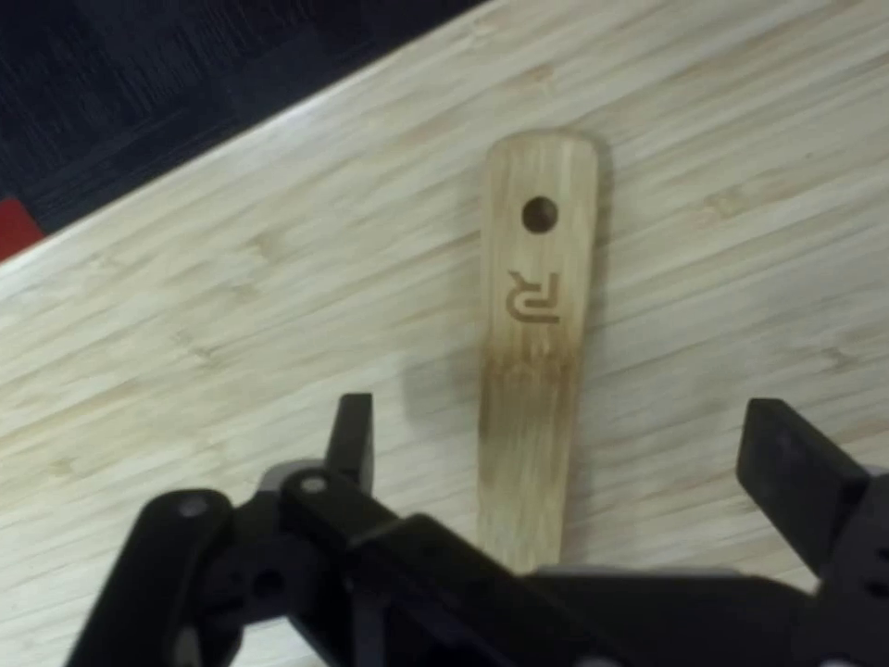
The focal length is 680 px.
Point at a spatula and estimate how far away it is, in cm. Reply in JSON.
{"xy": [532, 370], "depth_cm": 15.8}
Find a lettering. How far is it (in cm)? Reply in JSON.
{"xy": [534, 298], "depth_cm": 15.3}
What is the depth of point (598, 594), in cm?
9.1
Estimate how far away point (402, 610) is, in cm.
8.8
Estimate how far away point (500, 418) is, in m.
0.162
